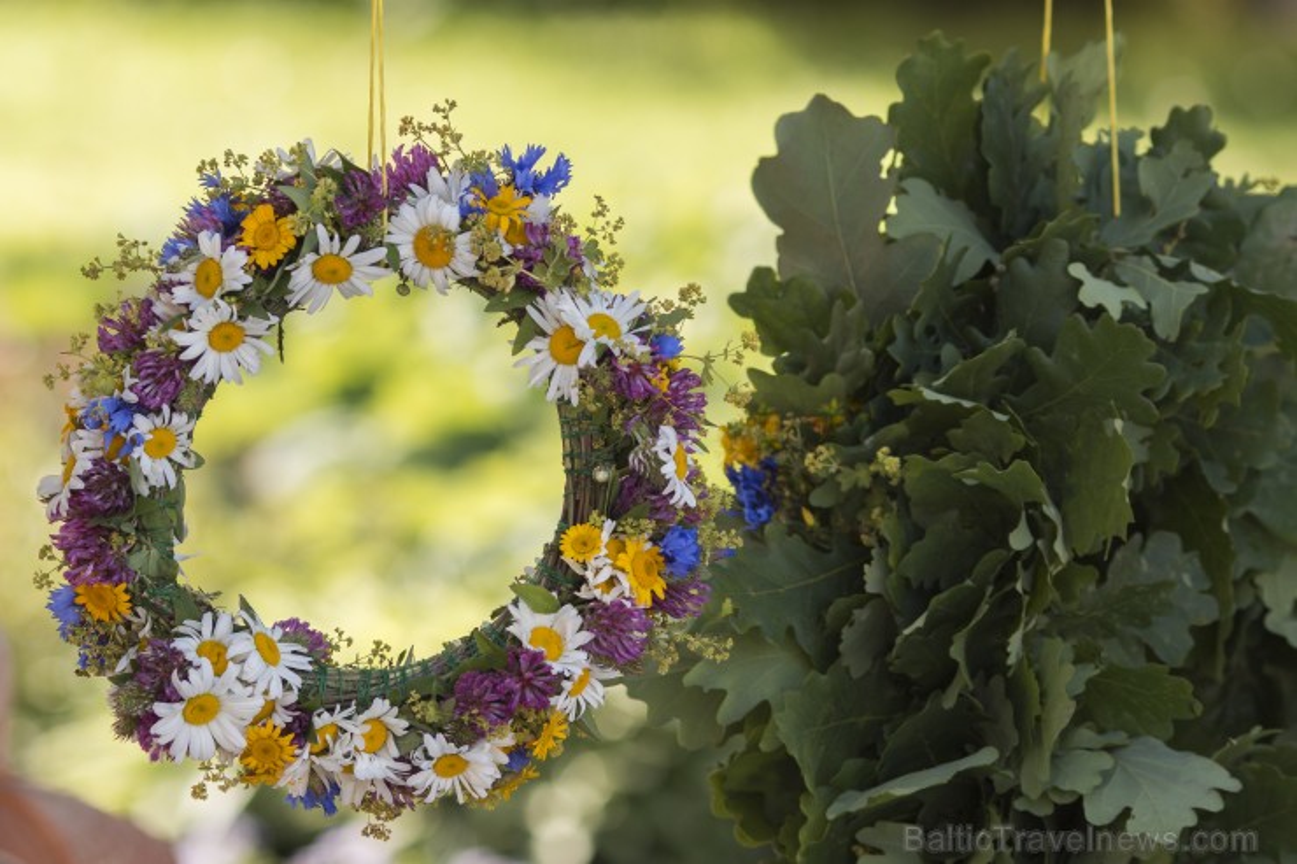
Q1. So how far is the white daisy flower at <556, 347> from the green leaf at <840, 209> (centimetres)?
A1. 19.0

Q2. How far should the jaws open to grab the green leaf at <840, 209> (centimetres)?
A2. 6.0

Q3. How wide must the gripper open to fit around the flower wreath at <293, 665> (centimetres)?
A3. 30.0

Q4. how wide would u say the white daisy flower at <556, 347> is
(Unit: centimetres)
A4. 4.4

